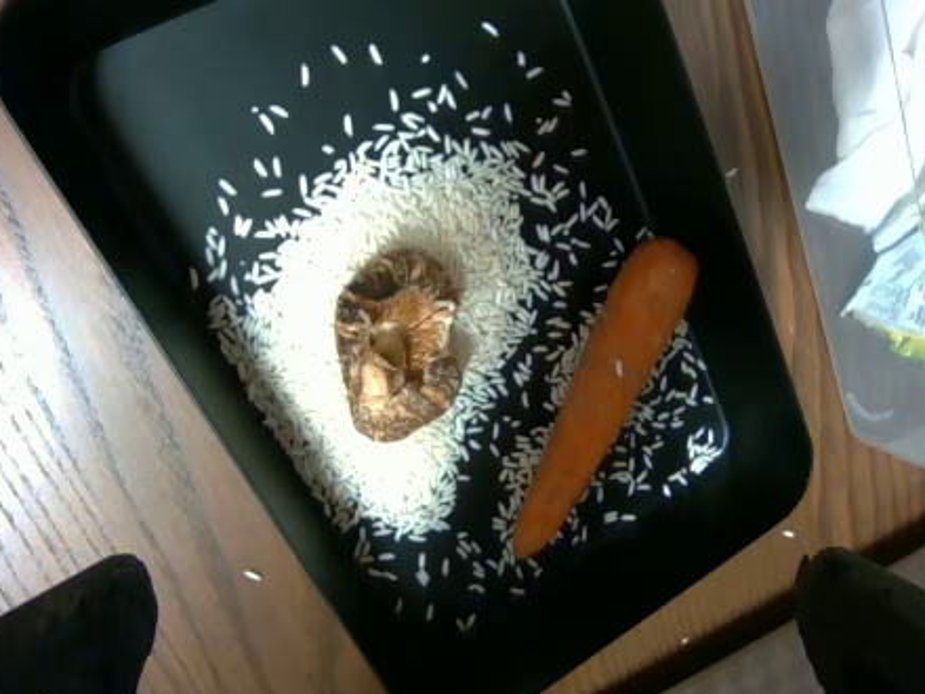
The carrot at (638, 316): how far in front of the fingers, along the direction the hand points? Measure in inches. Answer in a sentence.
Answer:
In the gripper's forward direction, the gap from the tips to the carrot at (638, 316) measures 6.3 inches.
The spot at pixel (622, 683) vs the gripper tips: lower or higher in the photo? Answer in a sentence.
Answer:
The spot at pixel (622, 683) is lower in the photo.
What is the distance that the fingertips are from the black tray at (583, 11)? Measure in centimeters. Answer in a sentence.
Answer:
Right now, the black tray at (583, 11) is 21.9 centimeters from the gripper tips.
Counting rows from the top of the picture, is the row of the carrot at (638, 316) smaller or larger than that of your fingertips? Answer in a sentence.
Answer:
The row number is smaller for the carrot at (638, 316).
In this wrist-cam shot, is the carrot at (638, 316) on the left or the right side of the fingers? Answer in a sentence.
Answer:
Aligning the TCP with the carrot at (638, 316) requires a shift to the right.
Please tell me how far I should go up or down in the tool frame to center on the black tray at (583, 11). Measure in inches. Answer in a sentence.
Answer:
In the gripper's frame, the vertical correction needed to align with the black tray at (583, 11) is 2.9 inches up.
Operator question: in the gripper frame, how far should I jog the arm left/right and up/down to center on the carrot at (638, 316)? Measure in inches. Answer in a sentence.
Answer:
To center the carrot at (638, 316) on the tool axis, the gripper moves 2.3 inches right and 1.1 inches down.
